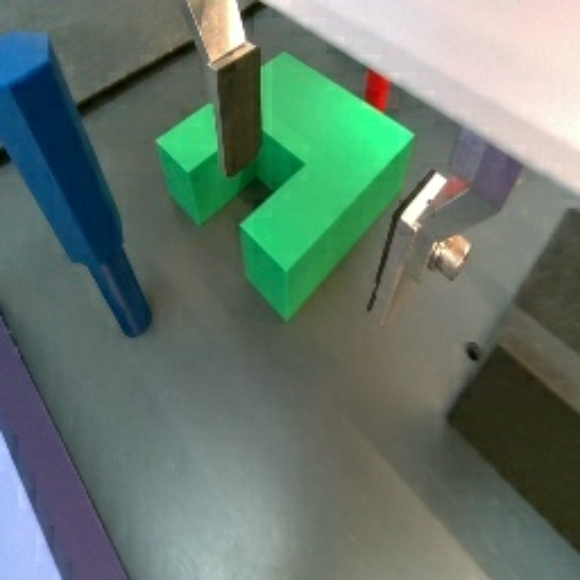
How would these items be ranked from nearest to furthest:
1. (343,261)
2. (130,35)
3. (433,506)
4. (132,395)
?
(433,506), (132,395), (343,261), (130,35)

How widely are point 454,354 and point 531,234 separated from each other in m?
0.08

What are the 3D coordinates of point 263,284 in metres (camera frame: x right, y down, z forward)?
(-0.009, -0.003, 0.173)

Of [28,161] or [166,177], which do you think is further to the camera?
[166,177]

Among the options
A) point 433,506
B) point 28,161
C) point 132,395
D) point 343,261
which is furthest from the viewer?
point 343,261

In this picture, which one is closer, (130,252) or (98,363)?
(98,363)

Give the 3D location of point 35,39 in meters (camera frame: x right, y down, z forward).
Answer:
(-0.069, -0.053, 0.098)

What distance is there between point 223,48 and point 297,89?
0.256 feet

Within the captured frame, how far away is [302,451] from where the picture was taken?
0.478 ft

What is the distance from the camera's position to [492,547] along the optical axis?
0.13 m

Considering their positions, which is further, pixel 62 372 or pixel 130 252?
pixel 130 252

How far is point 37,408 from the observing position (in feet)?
0.45

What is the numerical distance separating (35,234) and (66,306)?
50mm

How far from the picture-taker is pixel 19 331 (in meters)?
0.17

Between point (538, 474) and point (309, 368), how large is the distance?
0.09 metres

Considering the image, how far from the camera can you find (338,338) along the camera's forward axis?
16.9 centimetres

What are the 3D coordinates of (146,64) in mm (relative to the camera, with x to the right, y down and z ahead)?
(-106, -132, 271)

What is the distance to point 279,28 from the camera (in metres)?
0.31

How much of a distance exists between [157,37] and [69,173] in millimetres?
206

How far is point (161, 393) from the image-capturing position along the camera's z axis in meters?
0.16

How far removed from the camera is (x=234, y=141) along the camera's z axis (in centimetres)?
16.2

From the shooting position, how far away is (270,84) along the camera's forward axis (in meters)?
0.21

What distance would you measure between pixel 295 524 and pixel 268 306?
76mm
